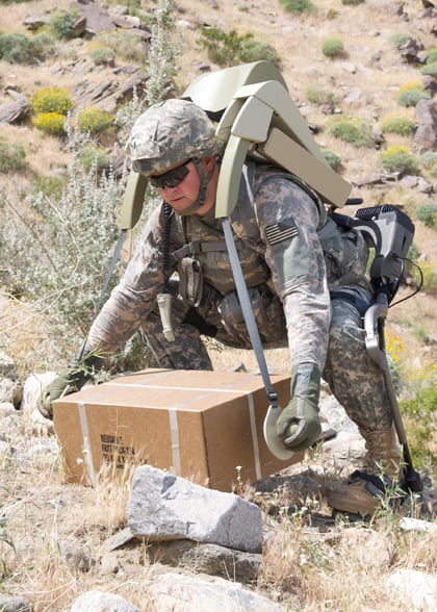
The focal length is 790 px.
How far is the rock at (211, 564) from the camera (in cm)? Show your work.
Endpoints: (147, 547), (259, 570)
Physical size ≈ 34.3 cm
Apparent size = √((259 - 147)² + (570 - 547)²) = 114 px
Distance = focal length × physical size / apparent size = 790 × 34.3 / 114 = 237.7 cm
